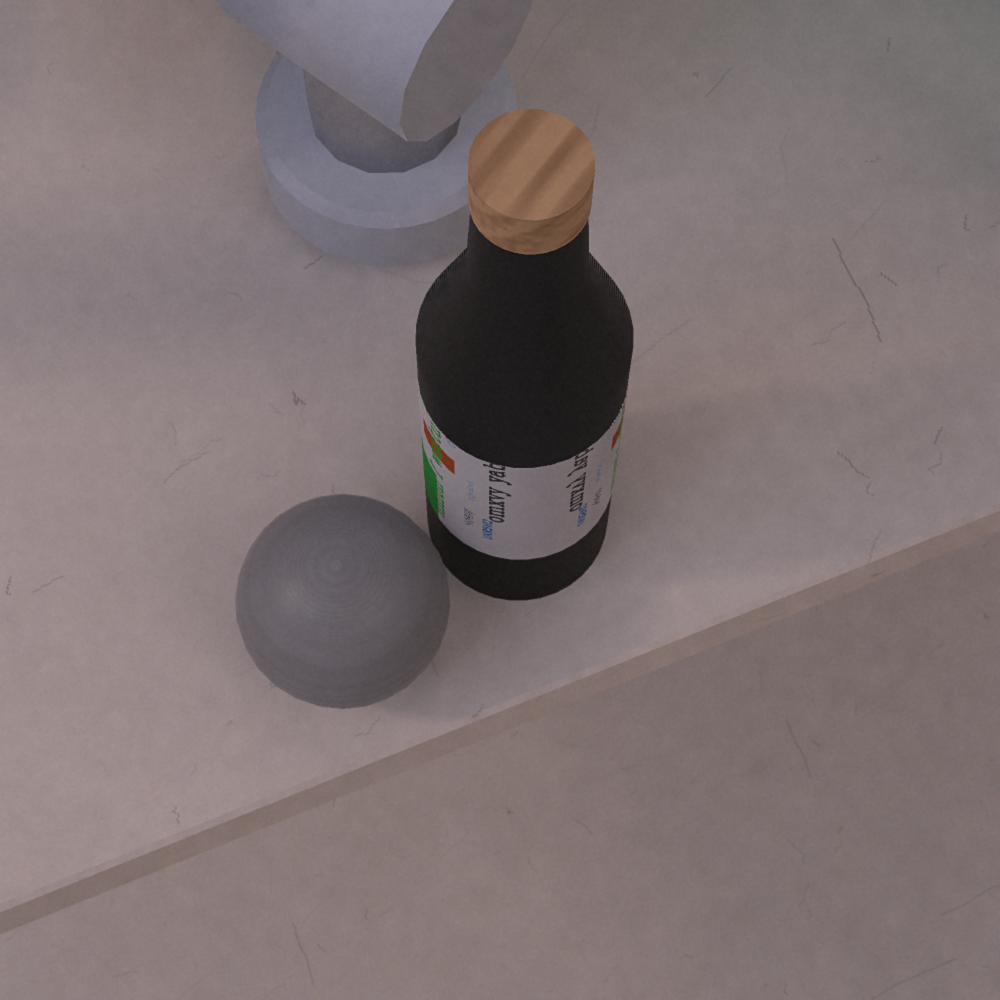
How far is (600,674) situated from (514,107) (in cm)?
19.6

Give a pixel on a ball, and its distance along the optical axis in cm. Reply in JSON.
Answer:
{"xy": [342, 601], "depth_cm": 65.5}

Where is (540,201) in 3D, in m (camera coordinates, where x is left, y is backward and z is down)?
(-0.009, -0.516, -0.070)

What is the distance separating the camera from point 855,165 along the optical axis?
78.5cm

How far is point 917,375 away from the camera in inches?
29.72

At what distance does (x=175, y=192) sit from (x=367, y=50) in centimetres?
14.6

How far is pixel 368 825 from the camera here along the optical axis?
1.474 m

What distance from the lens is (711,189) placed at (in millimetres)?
781

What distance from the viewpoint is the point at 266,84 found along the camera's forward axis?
0.756 m

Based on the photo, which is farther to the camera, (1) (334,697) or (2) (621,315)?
(1) (334,697)

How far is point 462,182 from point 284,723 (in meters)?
0.190

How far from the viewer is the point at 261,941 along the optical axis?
4.744 feet

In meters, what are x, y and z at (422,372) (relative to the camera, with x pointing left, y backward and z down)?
(0.021, -0.604, -0.035)

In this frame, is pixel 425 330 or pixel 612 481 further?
pixel 612 481

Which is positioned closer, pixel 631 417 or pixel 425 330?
pixel 425 330

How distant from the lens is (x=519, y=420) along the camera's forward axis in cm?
59.1

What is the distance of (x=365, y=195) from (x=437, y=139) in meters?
0.030

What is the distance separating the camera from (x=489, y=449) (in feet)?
1.998
